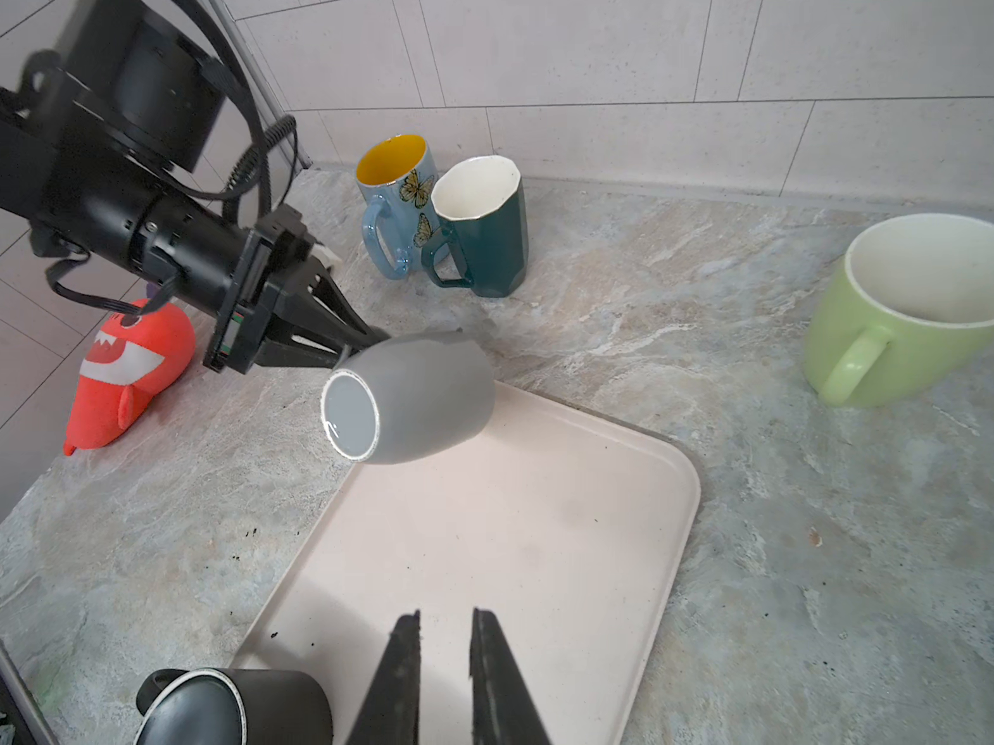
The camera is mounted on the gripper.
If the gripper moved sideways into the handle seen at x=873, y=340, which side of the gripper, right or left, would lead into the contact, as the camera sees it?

right

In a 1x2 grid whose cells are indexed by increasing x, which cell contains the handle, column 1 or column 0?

column 1

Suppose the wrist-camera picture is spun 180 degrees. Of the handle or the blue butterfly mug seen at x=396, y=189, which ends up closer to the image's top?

the handle

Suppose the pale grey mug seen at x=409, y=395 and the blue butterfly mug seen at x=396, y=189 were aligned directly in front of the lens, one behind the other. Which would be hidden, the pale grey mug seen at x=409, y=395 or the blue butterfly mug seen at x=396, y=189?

the blue butterfly mug

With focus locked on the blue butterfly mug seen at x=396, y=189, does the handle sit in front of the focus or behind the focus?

in front of the focus

